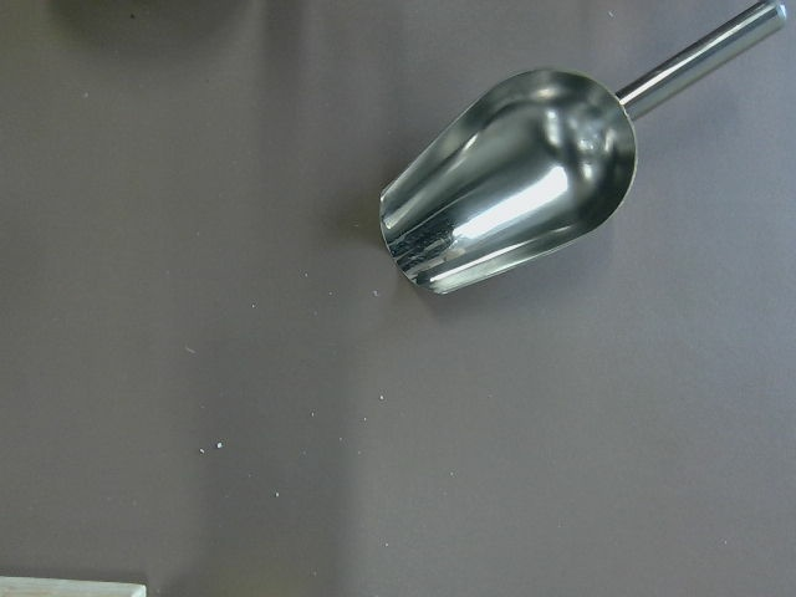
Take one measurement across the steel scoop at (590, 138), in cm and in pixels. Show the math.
Real span ~ 7.8 cm
Edge pixels: (554, 70), (622, 198)
Span in the image = sqrt((622 - 554)**2 + (198 - 70)**2) = 145 px
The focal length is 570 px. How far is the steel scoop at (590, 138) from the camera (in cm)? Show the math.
Distance from the camera = focal length * real span / span in the image = 570 * 7.8 / 145 = 30.7 cm
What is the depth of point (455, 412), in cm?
34.2
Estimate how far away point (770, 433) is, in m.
0.335
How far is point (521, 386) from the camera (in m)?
0.342
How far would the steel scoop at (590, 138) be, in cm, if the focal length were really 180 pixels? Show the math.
Distance from the camera = focal length * real span / span in the image = 180 * 7.8 / 145 = 9.7 cm
